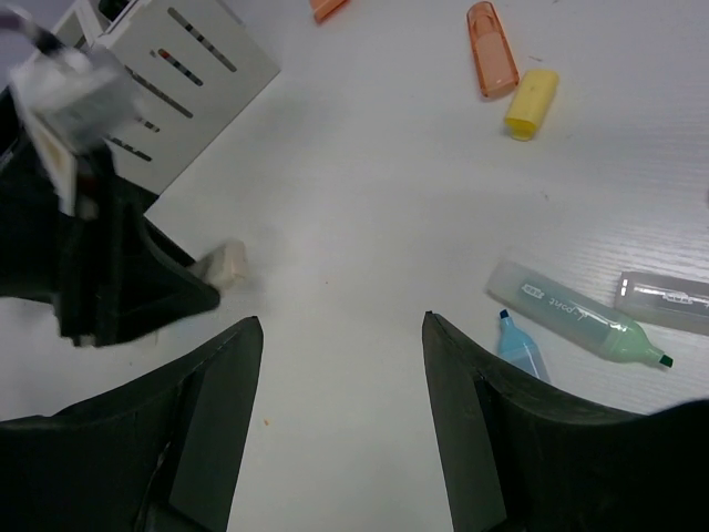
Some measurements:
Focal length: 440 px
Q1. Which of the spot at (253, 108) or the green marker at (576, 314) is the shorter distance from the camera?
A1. the green marker at (576, 314)

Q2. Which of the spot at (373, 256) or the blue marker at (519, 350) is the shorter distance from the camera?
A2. the blue marker at (519, 350)

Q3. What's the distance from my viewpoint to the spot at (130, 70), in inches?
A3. approximately 14.3 in

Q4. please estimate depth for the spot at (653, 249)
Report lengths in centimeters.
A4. approximately 24.6 cm

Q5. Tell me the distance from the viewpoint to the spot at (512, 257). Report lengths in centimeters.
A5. approximately 28.2 cm

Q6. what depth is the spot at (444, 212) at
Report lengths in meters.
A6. approximately 0.313 m

